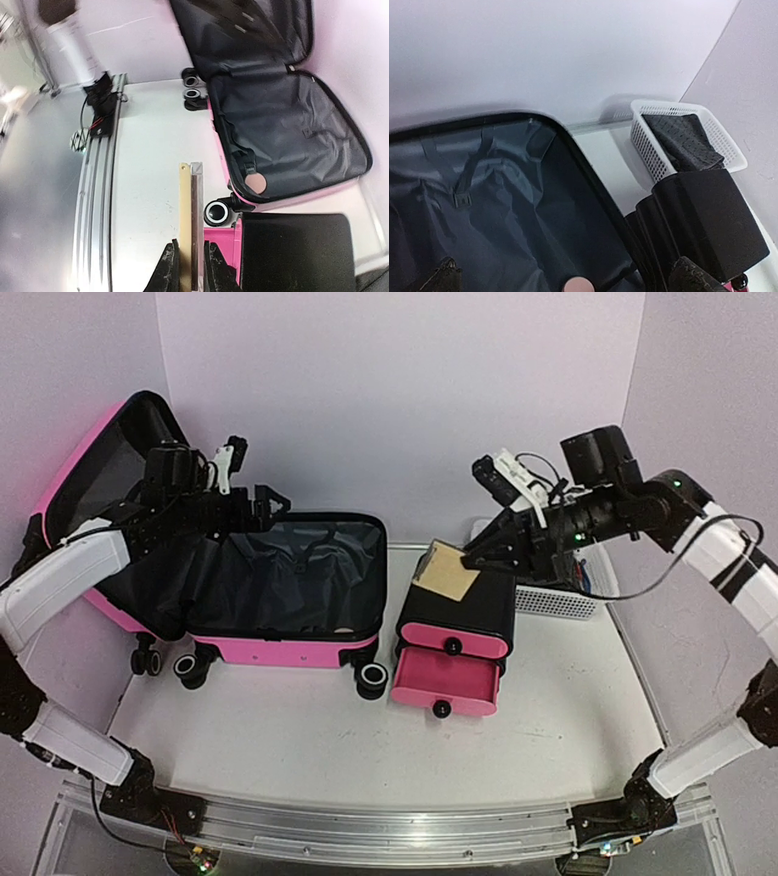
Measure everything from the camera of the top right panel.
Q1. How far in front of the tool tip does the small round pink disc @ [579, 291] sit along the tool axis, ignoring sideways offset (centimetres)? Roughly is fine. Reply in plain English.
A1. In the pointing direction, the distance still to close between the jaws and the small round pink disc @ [579, 291] is 16 cm.

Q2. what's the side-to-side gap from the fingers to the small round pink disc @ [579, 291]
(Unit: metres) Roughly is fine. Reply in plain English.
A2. The left-right offset of the small round pink disc @ [579, 291] with respect to the end effector is 0.02 m to the right.

